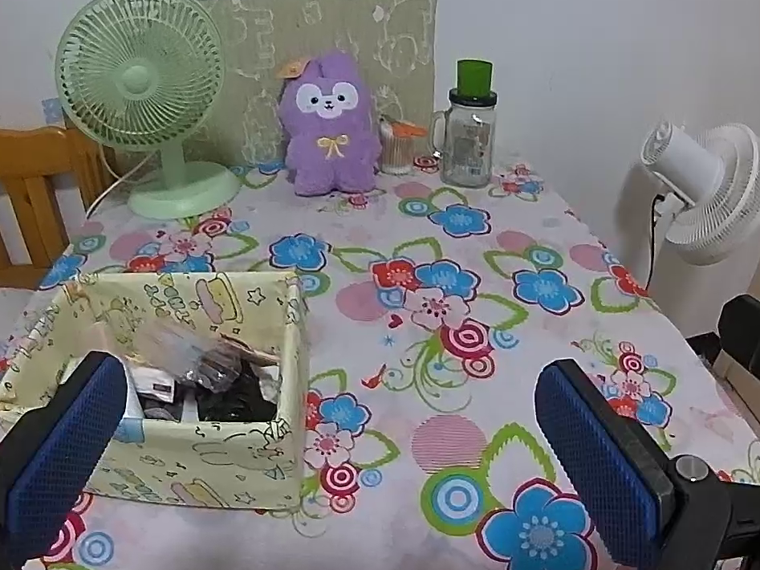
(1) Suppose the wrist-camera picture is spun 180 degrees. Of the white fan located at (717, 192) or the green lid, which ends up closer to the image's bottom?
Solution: The green lid.
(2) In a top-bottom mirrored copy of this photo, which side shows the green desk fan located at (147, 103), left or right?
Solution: Left.
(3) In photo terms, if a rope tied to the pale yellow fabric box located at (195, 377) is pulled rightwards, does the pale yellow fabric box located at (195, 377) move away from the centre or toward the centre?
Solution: Toward the centre.
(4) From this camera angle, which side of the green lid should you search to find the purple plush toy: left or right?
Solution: Left.
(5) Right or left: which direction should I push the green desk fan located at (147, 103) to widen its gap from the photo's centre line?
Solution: Left.
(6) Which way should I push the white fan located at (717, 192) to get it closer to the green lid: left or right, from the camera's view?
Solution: Left.
